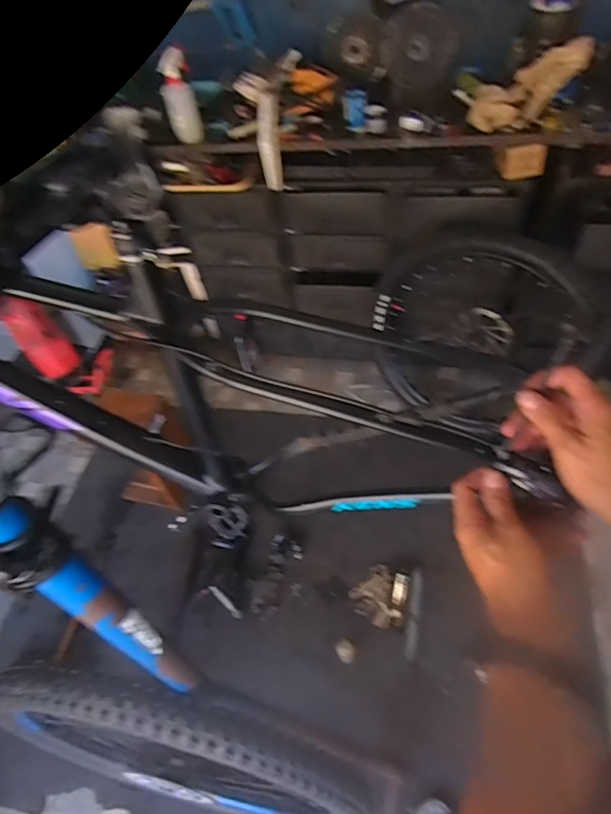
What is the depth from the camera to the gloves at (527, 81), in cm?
126.4
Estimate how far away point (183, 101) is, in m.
1.35
